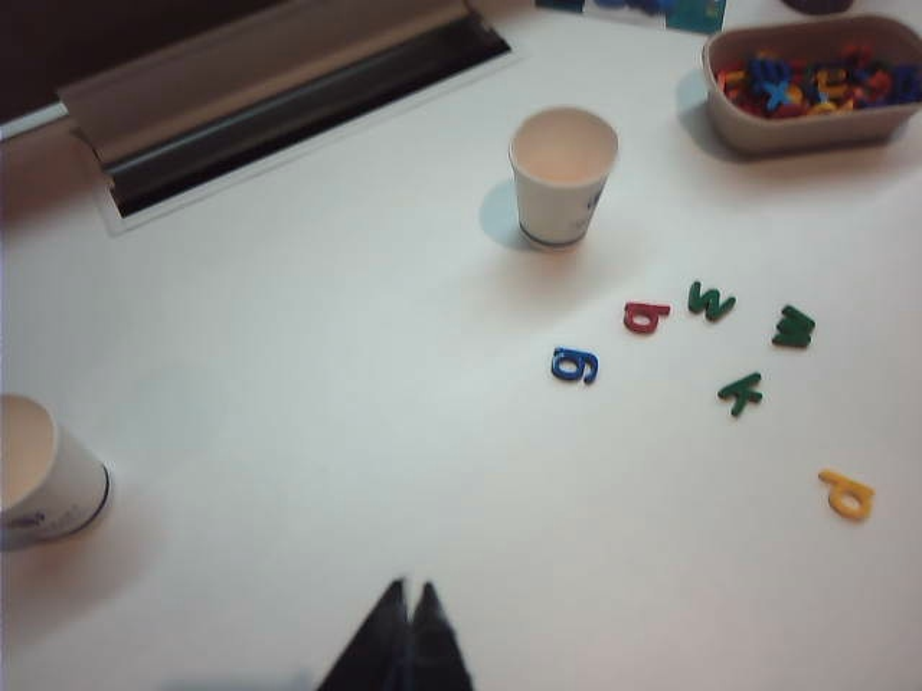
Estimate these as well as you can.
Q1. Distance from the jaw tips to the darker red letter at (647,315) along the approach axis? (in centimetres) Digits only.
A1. 36.3

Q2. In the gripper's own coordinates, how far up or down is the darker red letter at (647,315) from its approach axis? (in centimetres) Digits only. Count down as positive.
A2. 13.1

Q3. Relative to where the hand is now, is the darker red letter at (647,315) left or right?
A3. right

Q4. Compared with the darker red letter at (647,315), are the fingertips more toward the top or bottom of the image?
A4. bottom

